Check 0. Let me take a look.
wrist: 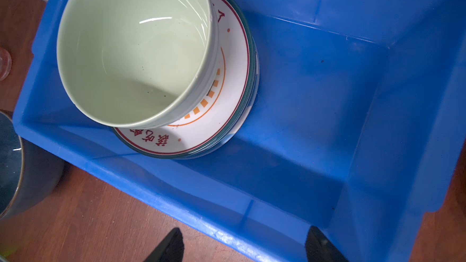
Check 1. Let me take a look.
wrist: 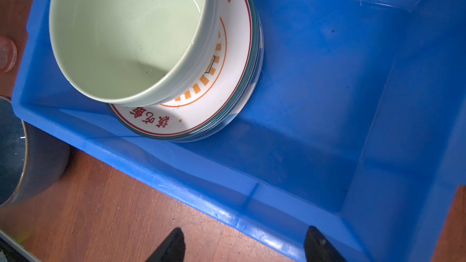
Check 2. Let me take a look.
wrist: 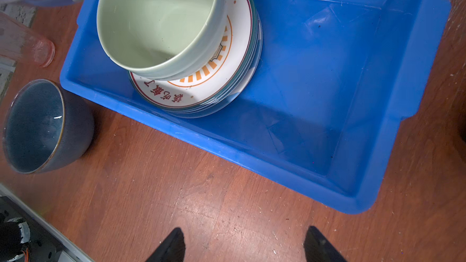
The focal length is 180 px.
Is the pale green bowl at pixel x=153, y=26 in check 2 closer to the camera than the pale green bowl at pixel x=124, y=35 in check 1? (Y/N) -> N.
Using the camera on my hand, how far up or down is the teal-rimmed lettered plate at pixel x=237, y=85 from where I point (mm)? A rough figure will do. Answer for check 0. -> 45 millimetres up.
